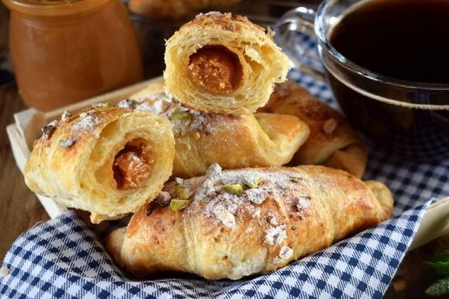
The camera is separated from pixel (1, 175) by 46.1 cm.
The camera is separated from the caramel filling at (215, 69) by 36.1 cm.
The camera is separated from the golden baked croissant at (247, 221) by 35.3 cm.
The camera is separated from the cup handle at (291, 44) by 50.8 cm.
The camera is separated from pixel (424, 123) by 40.4 cm.
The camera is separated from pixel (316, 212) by 36.6 cm.
